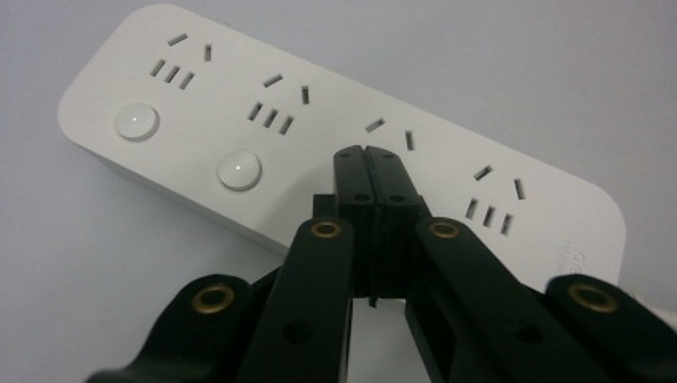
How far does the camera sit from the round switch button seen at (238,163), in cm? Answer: 11.9 centimeters or so.
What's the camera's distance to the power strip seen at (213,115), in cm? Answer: Roughly 12.6 centimeters.
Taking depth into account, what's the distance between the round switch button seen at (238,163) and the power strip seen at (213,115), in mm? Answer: 22 millimeters
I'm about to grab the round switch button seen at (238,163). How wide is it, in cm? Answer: About 1.5 centimeters.
